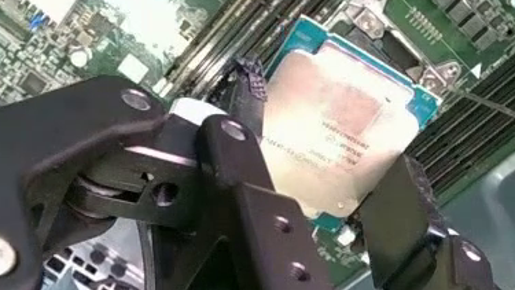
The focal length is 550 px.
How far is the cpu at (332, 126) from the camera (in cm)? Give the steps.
Actual size ≈ 4.2 cm
Endpoints: (269, 84), (389, 164)
Size in the image = √((389 − 269)² + (164 − 84)²) = 144 px
Depth = focal length × actual size / size in the image = 550 × 4.2 / 144 = 16.0 cm
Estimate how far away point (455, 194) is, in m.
0.321
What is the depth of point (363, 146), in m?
0.153
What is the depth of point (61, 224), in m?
0.100
